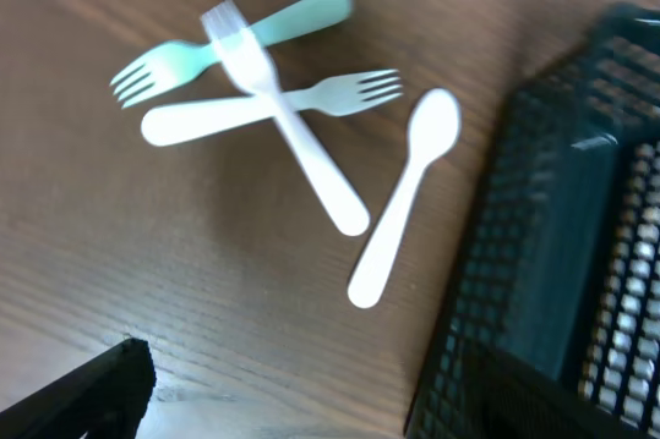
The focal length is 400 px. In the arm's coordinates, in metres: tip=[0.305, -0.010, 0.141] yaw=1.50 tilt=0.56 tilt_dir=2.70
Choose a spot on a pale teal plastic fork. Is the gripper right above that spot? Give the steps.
Pale teal plastic fork: pixel (173, 62)
Going straight down, the gripper lands at: (245, 289)
Error right in the picture ≈ -0.047 m
Error up in the picture ≈ 0.134 m
Picture right, in the arm's axes = (cos(yaw), sin(yaw)) = (cos(1.50), sin(1.50)) = (0.071, 0.997)
Picture up, in the arm's axes = (-sin(yaw), cos(yaw)) = (-0.997, 0.071)
Move = error right × picture right + error up × picture up = -0.047 × (0.071, 0.997) + 0.134 × (-0.997, 0.071) = (-0.137, -0.037) m
New position = tip + move = (0.305, -0.010) + (-0.137, -0.037) = (0.168, -0.047) m
Length of the move = √((-0.137)² + (-0.037)²) = 0.142 m
Lined up (within 0.02 m)? 0.142 ≥ 0.02, so no
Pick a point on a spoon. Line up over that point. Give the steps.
Spoon: pixel (435, 122)
Going straight down, the gripper lands at: (245, 289)
Error right in the picture ≈ 0.125 m
Error up in the picture ≈ 0.113 m
Picture right, in the arm's axes = (cos(yaw), sin(yaw)) = (cos(1.50), sin(1.50)) = (0.071, 0.997)
Picture up, in the arm's axes = (-sin(yaw), cos(yaw)) = (-0.997, 0.071)
Move = error right × picture right + error up × picture up = 0.125 × (0.071, 0.997) + 0.113 × (-0.997, 0.071) = (-0.104, 0.133) m
New position = tip + move = (0.305, -0.010) + (-0.104, 0.133) = (0.201, 0.123) m
Length of the move = √((-0.104)² + 0.133²) = 0.169 m
Lined up to begin with (within 0.02 m)? 0.169 ≥ 0.02, so no
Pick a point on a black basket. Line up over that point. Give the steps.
Black basket: pixel (571, 287)
Going straight down, the gripper lands at: (245, 289)
Error right in the picture ≈ 0.235 m
Error up in the picture ≈ -0.001 m
Picture right, in the arm's axes = (cos(yaw), sin(yaw)) = (cos(1.50), sin(1.50)) = (0.071, 0.997)
Picture up, in the arm's axes = (-sin(yaw), cos(yaw)) = (-0.997, 0.071)
Move = error right × picture right + error up × picture up = 0.235 × (0.071, 0.997) + (-0.001) × (-0.997, 0.071) = (0.018, 0.234) m
New position = tip + move = (0.305, -0.010) + (0.018, 0.234) = (0.323, 0.224) m
Length of the move = √(0.018² + 0.234²) = 0.235 m
Lined up to begin with (within 0.02 m)? 0.235 ≥ 0.02, so no
